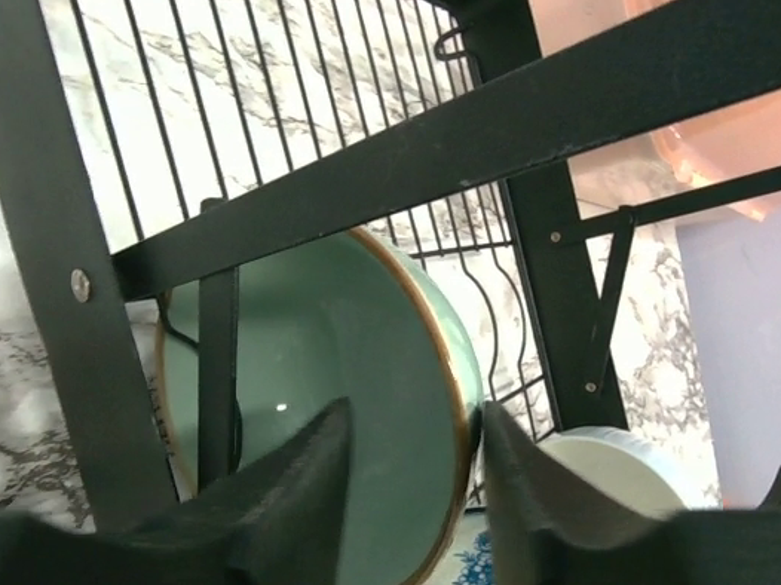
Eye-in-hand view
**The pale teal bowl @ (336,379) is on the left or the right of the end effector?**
left

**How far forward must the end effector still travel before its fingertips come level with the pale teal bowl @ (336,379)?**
31 mm

